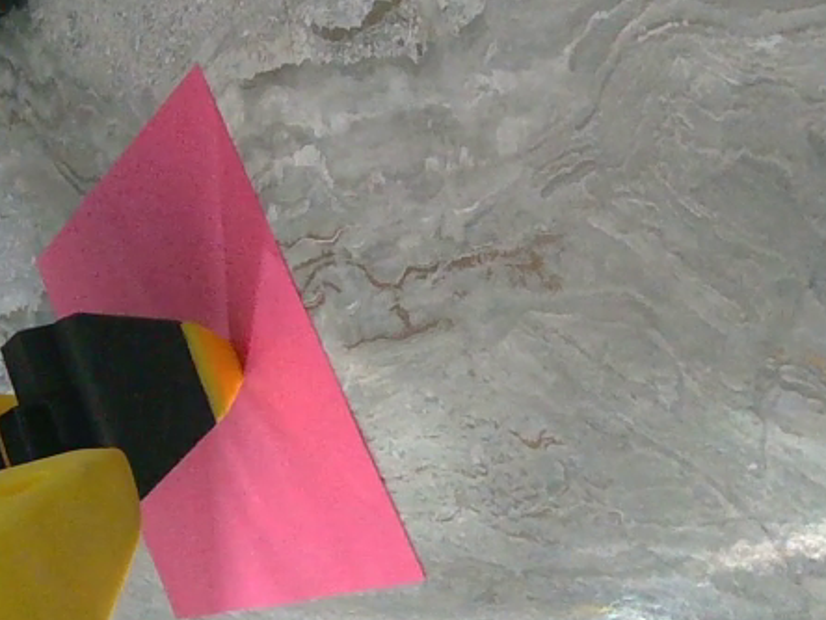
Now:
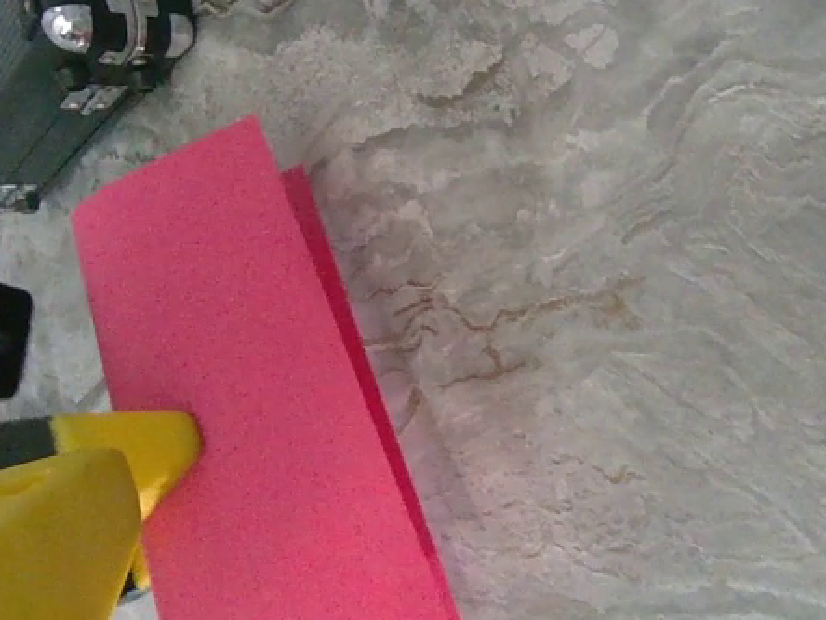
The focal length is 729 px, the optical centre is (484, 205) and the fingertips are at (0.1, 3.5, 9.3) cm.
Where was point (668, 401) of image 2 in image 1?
[589, 364]
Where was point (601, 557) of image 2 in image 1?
[519, 521]
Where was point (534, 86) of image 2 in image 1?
[443, 18]
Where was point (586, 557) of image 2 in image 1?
[503, 521]
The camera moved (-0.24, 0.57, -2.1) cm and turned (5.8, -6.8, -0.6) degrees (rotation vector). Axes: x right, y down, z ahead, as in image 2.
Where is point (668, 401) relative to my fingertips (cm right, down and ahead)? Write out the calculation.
Match in image 1: (589, 364)
Lens distortion: small
Without the rotation = (589, 364) rotated by (-5.8, 6.8, 0.6) degrees = (682, 450)
Parallax in y = 450 − 401 = 49 px
Pixels from centre = 450 − 205 = 245 px
Depth = (focal length × move down − pixels from centre × move ahead) ÷ parallax = (729 × 0.57 − 245 × (-2.1)) ÷ 49 = (415.53 − (-514.5)) ÷ 49 = 930.03 ÷ 49 = 19.0 cm
Right of the camera = (x − centre x) × depth ÷ focal length = (668 − 484) × 19.0 ÷ 729 = 4.8 cm
Down from the camera = (y − centre y) × depth ÷ focal length = (401 − 205) × 19.0 ÷ 729 = 5.1 cm
From the fingertips = (right, down, depth) − fingertips = (4.8, 5.1, 19.0) − (0.1, 3.5, 9.3) = (4.7, 1.6, 9.7) cm
Between the fingers? no
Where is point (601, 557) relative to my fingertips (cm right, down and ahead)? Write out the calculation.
Match in image 1: (519, 521)
Lens distortion: small
Without the rotation = (519, 521) rotated by (-5.8, 6.8, 0.6) degrees = (607, 619)
Parallax in y = 619 − 557 = 62 px
Pixels from centre = 619 − 205 = 414 px
Depth = (focal length × move down − pixels from centre × move ahead) ÷ parallax = (729 × 0.57 − 414 × (-2.1)) ÷ 62 = (415.53 − (-869.4)) ÷ 62 = 1284.93 ÷ 62 = 20.7 cm
Right of the camera = (x − centre x) × depth ÷ focal length = (601 − 484) × 20.7 ÷ 729 = 3.3 cm
Down from the camera = (y − centre y) × depth ÷ focal length = (557 − 205) × 20.7 ÷ 729 = 10.0 cm
From the fingertips = (right, down, depth) − fingertips = (3.3, 10.0, 20.7) − (0.1, 3.5, 9.3) = (3.2, 6.5, 11.4) cm
Between the fingers? no
